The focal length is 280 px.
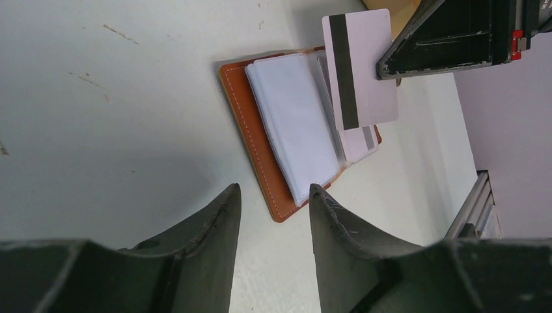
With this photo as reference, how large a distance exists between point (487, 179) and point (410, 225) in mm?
405

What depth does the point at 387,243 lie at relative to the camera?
0.238 ft

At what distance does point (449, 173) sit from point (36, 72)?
48.8cm

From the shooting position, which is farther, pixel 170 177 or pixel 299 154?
pixel 299 154

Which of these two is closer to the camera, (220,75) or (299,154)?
(220,75)

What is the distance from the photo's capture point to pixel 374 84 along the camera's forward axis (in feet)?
0.71

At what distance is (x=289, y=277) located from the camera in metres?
0.18

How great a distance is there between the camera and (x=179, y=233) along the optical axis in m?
0.08

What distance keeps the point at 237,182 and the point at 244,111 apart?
4.3 cm

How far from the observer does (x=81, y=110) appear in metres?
0.12

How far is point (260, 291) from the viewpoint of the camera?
167 mm

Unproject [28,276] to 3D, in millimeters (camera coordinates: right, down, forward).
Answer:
(-28, 13, 31)

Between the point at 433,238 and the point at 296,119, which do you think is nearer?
the point at 296,119

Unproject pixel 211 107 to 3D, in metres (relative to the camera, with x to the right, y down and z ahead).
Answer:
(-0.038, -0.029, 0.162)

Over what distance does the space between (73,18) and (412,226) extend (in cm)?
34.4

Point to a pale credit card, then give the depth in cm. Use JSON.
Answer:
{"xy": [364, 72], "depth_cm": 21.4}

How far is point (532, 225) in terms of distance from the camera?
1.884 ft

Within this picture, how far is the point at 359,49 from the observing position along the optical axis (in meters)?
0.21
